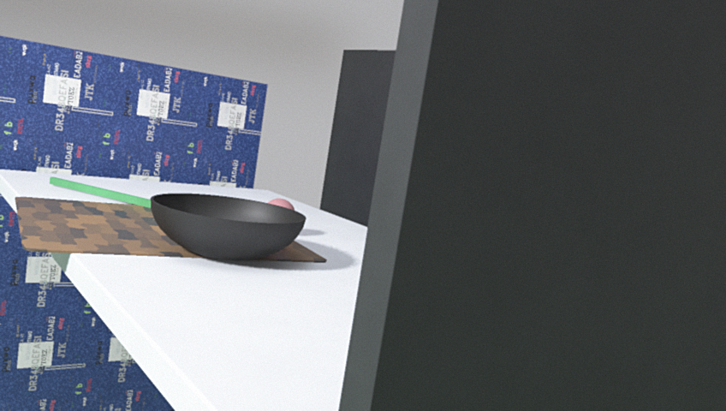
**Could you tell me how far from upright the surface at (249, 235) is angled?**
21°

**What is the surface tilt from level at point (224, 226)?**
80°

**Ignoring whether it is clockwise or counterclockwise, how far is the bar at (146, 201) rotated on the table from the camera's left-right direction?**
22°

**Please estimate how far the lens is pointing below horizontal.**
7°

